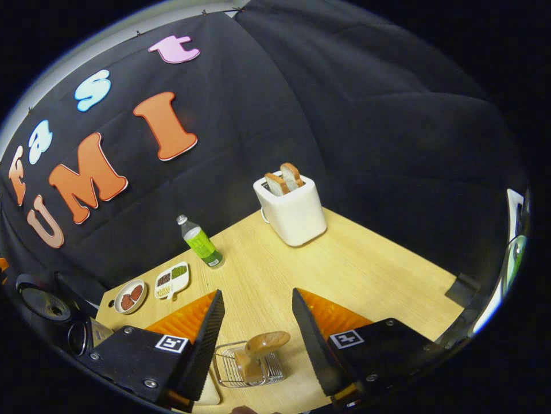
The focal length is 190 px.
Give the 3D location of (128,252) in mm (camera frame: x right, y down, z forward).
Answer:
(-640, 227, 602)

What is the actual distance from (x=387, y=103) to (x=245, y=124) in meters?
0.54

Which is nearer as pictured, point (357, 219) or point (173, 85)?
point (173, 85)

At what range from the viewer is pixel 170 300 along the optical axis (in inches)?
17.04

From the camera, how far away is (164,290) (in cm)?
46.5

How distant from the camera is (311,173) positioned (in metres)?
0.85

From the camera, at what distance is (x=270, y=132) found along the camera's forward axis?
0.72m

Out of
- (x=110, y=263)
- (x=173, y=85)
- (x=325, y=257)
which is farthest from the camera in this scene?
(x=110, y=263)

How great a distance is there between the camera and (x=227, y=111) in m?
0.61

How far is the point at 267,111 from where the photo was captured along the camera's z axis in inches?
26.71

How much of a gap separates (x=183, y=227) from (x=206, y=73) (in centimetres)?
69.0

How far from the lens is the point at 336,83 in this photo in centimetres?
51.1

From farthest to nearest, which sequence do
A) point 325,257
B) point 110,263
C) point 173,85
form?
1. point 110,263
2. point 173,85
3. point 325,257

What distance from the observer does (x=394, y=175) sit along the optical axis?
0.58m

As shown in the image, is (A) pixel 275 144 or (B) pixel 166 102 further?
(A) pixel 275 144

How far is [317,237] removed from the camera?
0.47 meters

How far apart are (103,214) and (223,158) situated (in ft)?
1.90

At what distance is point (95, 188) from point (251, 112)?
72.8cm

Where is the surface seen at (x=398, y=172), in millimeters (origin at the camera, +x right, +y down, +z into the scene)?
(456, -142, 556)

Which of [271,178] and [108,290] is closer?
[271,178]

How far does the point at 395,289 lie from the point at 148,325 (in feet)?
2.13

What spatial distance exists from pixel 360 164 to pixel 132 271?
1158mm

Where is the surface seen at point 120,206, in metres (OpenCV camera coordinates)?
(-0.606, -0.008, 0.540)
